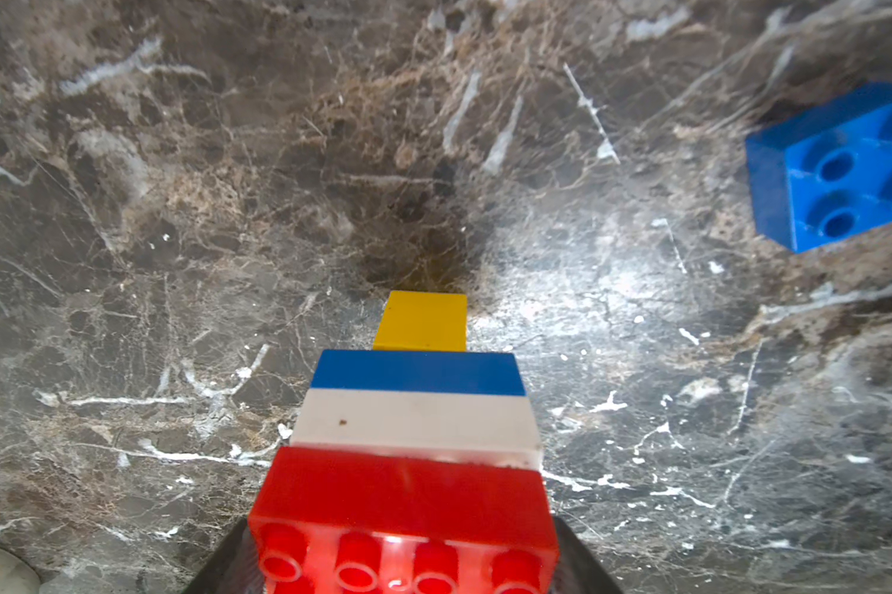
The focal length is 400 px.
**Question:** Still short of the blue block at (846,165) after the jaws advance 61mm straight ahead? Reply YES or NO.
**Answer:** NO

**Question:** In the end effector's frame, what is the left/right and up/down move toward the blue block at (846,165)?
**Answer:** 119mm to the right, 75mm up

